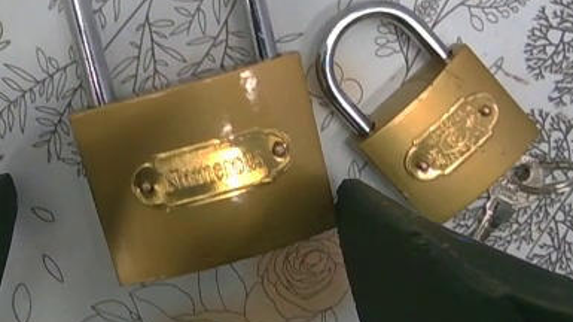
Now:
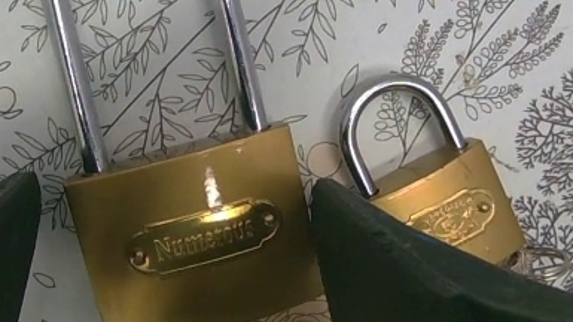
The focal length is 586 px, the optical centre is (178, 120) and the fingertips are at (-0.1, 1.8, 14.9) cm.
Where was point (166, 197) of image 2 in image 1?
[172, 127]
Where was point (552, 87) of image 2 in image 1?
out of view
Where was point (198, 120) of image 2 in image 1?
[190, 43]
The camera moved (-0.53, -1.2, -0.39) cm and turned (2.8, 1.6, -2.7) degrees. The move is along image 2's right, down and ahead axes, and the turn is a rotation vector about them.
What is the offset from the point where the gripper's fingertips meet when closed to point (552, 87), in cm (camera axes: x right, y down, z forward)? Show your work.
Same point in image 1: out of view, so can't triangulate
Depth by eye: about 15.8 cm
Right of the camera = (x - centre x) * depth / focal length = (552 - 178) * 15.8 / 586 = 10.1 cm
Down from the camera = (y - centre y) * depth / focal length = (87 - 120) * 15.8 / 586 = -0.9 cm
Offset = (right, down, depth) - fingertips = (10.1, -0.9, 15.8) - (-0.1, 1.8, 14.9) = (10.2, -2.7, 0.9) cm
Would closing now pinch that exact spot? no
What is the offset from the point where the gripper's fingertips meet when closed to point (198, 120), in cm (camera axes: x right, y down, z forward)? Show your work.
Same point in image 1: (190, 43)
Lens distortion: small
Without the rotation = (190, 43) rotated by (-2.8, -1.6, 2.7) degrees = (177, 72)
Parallax in y = 72 - 120 = -48 px
Pixels from centre = 72 - 120 = -48 px
Depth = (focal length * move down - pixels from centre * move ahead) / parallax = (586 * (-1.2) - (-48) * (-0.39)) / (-48) = (-703.2 - 18.72) / (-48) = -721.92 / (-48) = 15.0 cm
Right of the camera = (x - centre x) * depth / focal length = (198 - 178) * 15.0 / 586 = 0.5 cm
Down from the camera = (y - centre y) * depth / focal length = (120 - 120) * 15.0 / 586 = 0.0 cm
Offset = (right, down, depth) - fingertips = (0.5, 0.0, 15.0) - (-0.1, 1.8, 14.9) = (0.6, -1.8, 0.1) cm
Would closing now pinch that exact spot? maybe
